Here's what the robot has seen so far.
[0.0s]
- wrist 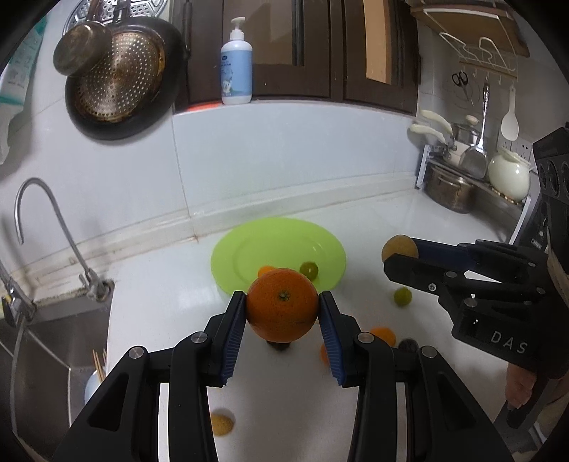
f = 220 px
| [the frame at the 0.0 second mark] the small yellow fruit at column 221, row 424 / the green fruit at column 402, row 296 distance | 27.8 centimetres |
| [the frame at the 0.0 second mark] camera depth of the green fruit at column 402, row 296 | 27.3 centimetres |
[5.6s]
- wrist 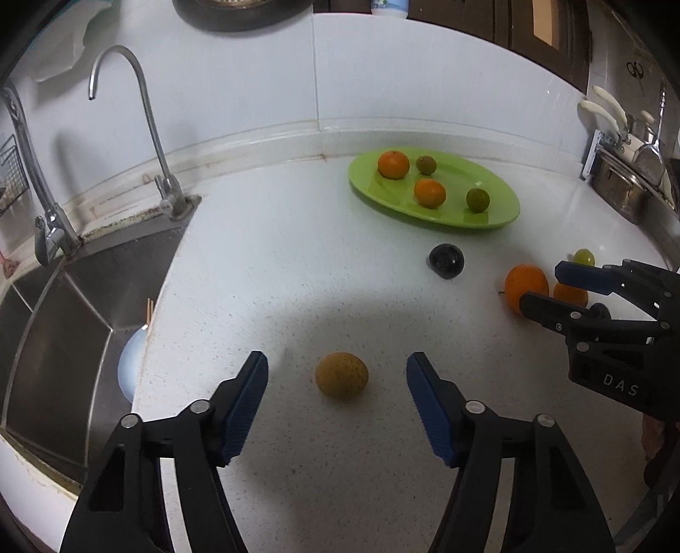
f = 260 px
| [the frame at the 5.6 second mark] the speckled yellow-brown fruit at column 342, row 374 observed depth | 12.5 centimetres |
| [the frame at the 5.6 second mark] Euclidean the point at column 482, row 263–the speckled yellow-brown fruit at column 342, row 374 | 16.5 centimetres |
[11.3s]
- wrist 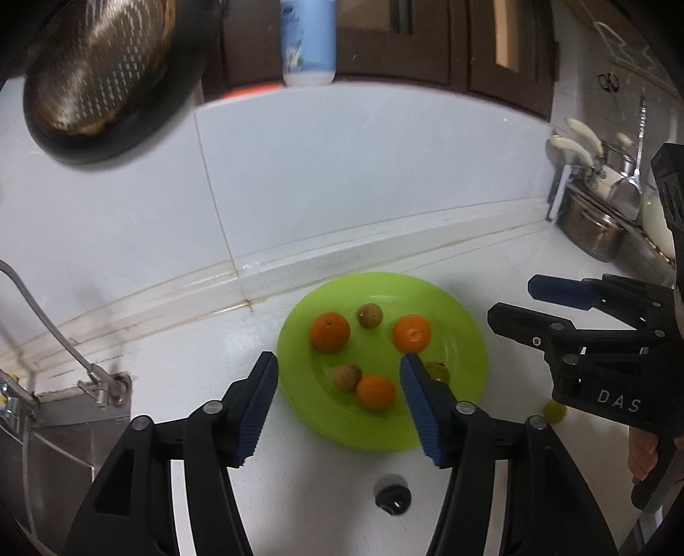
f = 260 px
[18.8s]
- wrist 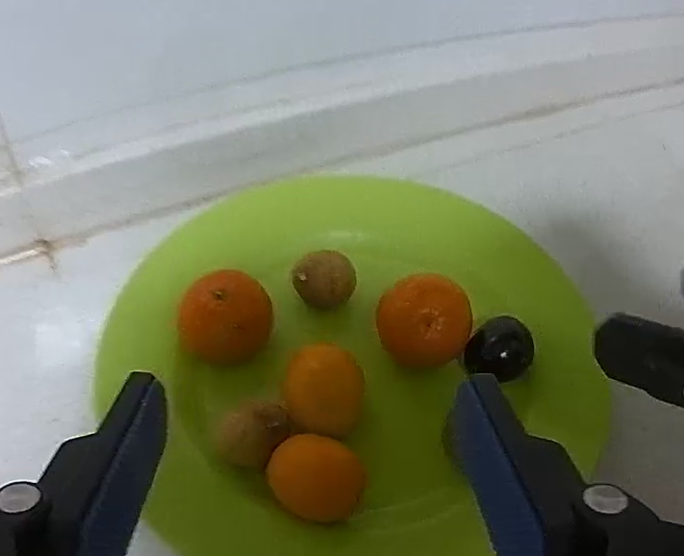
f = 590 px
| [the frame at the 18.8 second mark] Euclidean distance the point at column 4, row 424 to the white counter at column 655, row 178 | 41.2 centimetres |
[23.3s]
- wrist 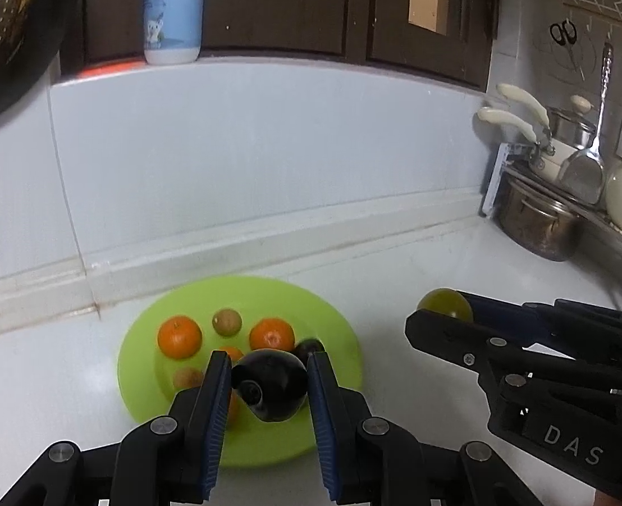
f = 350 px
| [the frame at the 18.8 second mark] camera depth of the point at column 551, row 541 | 7.4 centimetres |
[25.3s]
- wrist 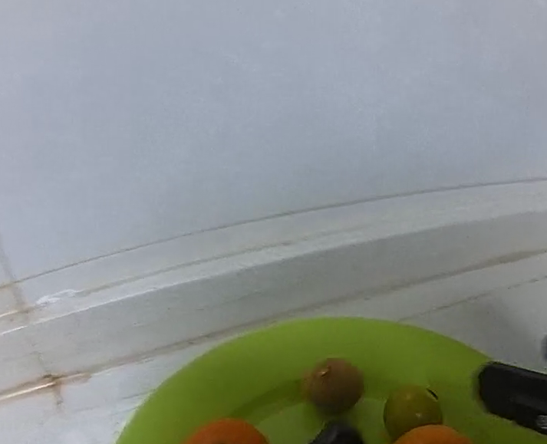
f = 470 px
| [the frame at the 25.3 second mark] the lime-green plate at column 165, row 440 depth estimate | 18.9 centimetres |
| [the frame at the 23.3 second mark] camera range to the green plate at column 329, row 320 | 33.9 centimetres |
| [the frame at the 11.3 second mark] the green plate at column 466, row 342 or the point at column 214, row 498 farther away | The green plate at column 466, row 342 |
